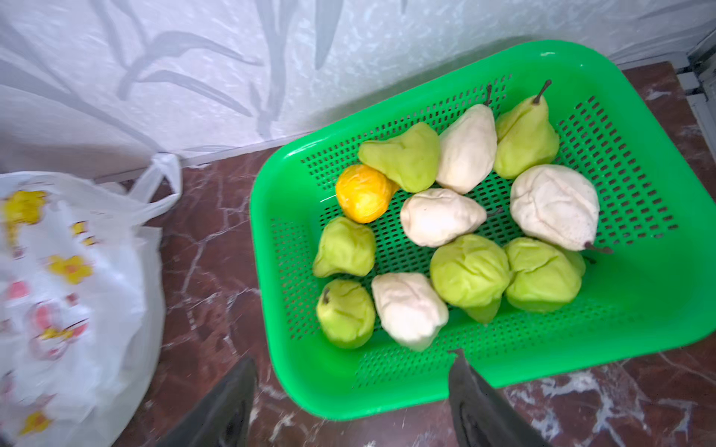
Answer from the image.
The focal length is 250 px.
Find: distance between gripper tips and the wrinkled orange-yellow fruit at (366, 190).
Close to 21.1 cm.

Which gripper-frame move puts the fingers right at the green pear at (528, 138)?
Approximately 17.7 cm to the right, 4.8 cm up and 20.0 cm forward.

How far am I from the white cartoon-print bag at (80, 264), measured at the fingertips?
The fingertips are 38.1 cm from the white cartoon-print bag at (80, 264).

